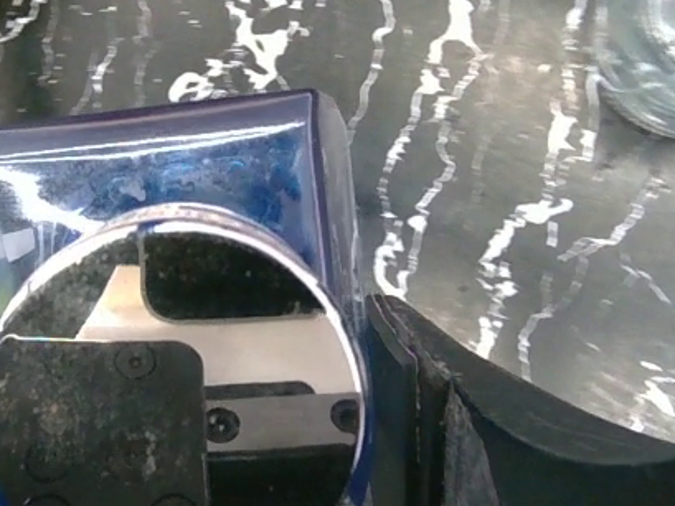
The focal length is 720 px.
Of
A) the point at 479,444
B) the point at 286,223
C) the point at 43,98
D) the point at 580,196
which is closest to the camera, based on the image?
the point at 479,444

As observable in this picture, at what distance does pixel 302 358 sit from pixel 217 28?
0.334m

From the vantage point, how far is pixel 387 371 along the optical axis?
12.0 centimetres

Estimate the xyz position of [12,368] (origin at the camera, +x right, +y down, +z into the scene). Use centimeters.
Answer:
(-4.1, 1.5, 8.6)

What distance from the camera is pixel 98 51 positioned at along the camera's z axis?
1.337 feet

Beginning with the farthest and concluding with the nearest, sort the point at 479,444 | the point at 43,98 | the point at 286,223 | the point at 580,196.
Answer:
the point at 43,98 > the point at 580,196 > the point at 286,223 > the point at 479,444

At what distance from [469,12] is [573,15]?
4.7cm

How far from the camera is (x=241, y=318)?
0.087 metres

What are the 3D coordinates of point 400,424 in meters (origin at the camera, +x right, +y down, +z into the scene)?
(0.009, 0.026, 0.113)

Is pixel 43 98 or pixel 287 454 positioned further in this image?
pixel 43 98

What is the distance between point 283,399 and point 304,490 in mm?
12

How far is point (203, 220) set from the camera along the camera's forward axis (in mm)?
89

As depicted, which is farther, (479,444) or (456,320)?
(456,320)

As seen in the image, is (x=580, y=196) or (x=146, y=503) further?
(x=580, y=196)

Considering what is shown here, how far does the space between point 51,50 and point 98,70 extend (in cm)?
3.6

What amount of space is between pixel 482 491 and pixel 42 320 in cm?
5.4

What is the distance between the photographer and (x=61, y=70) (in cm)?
41.5

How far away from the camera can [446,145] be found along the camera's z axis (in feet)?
1.192

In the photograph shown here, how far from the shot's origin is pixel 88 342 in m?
0.086

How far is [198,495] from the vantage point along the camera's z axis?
8.8 centimetres

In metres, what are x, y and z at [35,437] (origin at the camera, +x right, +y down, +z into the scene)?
(-0.038, 0.023, 0.086)

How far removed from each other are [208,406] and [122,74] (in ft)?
1.175

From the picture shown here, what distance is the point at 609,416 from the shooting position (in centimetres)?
35.9
